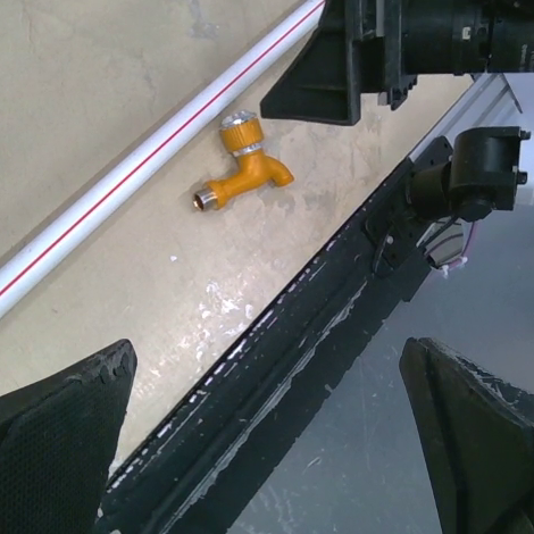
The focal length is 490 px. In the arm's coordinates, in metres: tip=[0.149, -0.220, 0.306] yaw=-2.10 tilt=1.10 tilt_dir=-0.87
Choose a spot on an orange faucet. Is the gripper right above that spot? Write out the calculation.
Orange faucet: at (263, 169)
Spot straight below the gripper: (92, 347)
Error right in the image ≈ 0.137 m
Error up in the image ≈ 0.168 m
Image right, in the arm's axes = (cos(yaw), sin(yaw)) = (cos(-2.10), sin(-2.10)) = (-0.505, -0.863)
Image up, in the arm's axes = (-sin(yaw), cos(yaw)) = (0.863, -0.505)
Move = error right × image right + error up × image up = 0.137 × (-0.505, -0.863) + 0.168 × (0.863, -0.505) = (0.076, -0.203) m
Target = tip + move = (0.149, -0.220) + (0.076, -0.203) = (0.225, -0.423) m
Length of the move = √(0.076² + (-0.203)²) = 0.217 m
Lined up (within 0.02 m)? 0.217 ≥ 0.02, so no
